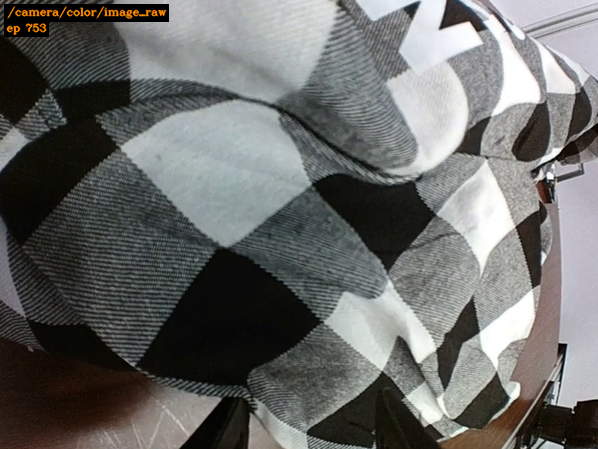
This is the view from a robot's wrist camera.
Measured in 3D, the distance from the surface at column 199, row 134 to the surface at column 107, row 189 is 27mm.
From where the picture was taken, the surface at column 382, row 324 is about 108mm away.
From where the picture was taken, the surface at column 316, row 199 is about 99mm away.
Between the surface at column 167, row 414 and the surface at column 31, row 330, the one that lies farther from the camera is the surface at column 167, row 414.
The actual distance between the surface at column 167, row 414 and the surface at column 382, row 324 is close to 92mm.
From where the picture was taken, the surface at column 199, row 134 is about 79mm away.
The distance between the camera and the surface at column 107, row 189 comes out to 70mm.
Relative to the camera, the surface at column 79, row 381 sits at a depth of 90mm.
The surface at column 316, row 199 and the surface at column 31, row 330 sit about 92mm from each other.
